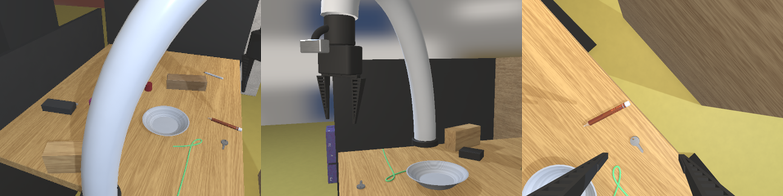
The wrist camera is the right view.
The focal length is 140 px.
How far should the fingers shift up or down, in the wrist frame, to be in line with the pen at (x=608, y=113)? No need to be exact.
Just 25 millimeters up.
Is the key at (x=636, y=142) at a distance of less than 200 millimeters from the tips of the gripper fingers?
Yes.
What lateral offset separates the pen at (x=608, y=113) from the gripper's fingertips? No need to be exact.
80 millimeters left, more or less.
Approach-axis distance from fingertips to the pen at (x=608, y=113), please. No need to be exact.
Around 140 millimeters to go.
